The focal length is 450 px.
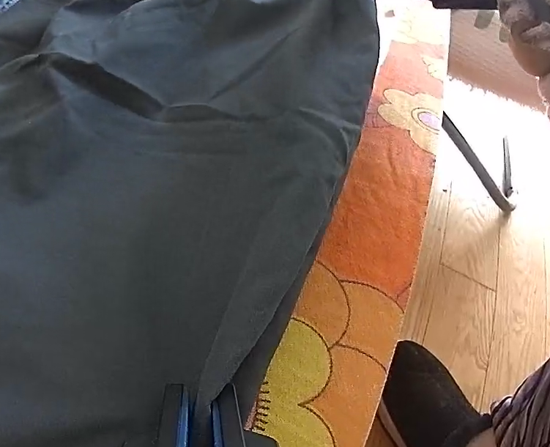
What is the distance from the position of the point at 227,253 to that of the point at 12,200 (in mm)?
82

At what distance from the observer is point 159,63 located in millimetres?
194

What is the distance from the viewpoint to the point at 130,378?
116mm

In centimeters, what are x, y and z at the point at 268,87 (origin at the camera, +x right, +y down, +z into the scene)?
(-0.1, -5.7, 18.5)

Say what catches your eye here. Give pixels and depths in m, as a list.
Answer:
- black pants (4, 235): 0.136 m

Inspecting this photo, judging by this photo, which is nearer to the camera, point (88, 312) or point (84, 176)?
point (88, 312)

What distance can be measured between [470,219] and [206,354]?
69.0 centimetres

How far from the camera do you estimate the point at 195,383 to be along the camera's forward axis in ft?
0.382

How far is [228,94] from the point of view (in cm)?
18.5

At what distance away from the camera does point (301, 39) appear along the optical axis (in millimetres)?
197

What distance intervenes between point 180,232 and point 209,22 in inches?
4.76

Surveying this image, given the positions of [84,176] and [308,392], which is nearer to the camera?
[308,392]

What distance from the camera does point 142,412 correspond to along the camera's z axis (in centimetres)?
11.0

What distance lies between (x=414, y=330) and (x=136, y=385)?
49.8 centimetres

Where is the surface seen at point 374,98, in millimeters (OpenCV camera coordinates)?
(59, -72, 252)

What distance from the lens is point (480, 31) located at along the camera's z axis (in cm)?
50.7

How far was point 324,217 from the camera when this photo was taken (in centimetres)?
15.0

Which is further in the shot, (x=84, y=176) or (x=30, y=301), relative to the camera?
(x=84, y=176)
